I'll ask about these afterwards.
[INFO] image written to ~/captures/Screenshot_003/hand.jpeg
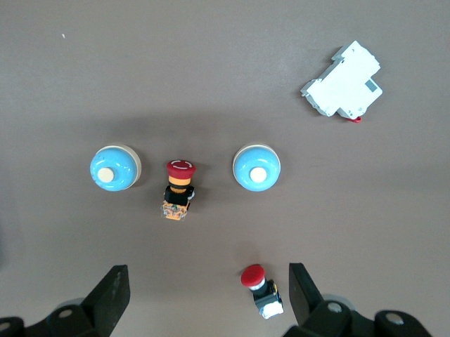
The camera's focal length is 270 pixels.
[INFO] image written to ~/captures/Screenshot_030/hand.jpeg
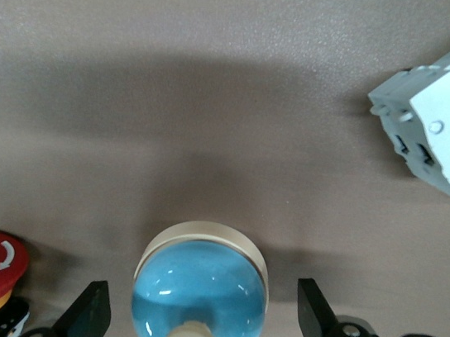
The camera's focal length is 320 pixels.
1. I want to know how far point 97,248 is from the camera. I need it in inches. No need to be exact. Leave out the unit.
6
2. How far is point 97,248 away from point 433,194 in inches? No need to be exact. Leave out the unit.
6
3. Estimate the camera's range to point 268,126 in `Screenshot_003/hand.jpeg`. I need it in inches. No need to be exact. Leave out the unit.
14
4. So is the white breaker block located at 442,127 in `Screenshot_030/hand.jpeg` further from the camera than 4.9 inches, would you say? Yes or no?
no
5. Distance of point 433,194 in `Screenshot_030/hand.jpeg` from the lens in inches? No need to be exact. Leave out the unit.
5
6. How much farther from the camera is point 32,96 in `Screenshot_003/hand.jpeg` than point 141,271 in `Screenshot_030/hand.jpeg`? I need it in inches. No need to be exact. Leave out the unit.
9
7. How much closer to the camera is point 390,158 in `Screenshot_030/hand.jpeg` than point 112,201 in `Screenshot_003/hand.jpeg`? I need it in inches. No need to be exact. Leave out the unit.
10
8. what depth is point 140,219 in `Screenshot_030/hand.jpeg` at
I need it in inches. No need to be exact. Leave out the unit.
6
